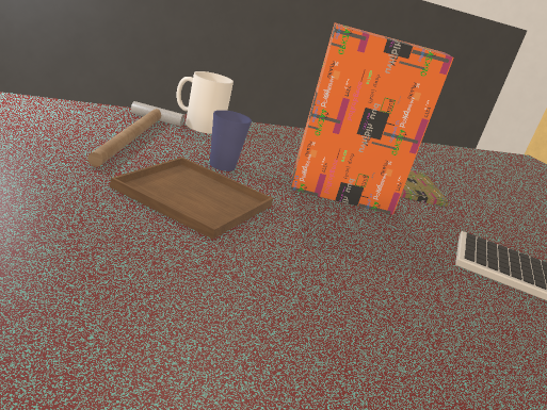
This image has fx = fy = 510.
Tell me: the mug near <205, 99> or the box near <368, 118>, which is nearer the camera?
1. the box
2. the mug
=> 1. the box
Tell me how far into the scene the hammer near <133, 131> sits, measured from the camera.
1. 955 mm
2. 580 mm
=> 1. 955 mm
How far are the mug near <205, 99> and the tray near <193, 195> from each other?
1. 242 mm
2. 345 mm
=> 2. 345 mm
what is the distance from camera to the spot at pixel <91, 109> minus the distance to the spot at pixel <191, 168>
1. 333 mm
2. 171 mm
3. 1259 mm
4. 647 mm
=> 2. 171 mm
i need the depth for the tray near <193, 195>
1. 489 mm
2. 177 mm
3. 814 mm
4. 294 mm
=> 3. 814 mm
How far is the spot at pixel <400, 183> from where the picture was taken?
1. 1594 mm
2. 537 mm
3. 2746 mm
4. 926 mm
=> 4. 926 mm
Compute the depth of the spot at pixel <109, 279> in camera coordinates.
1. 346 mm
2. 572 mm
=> 2. 572 mm
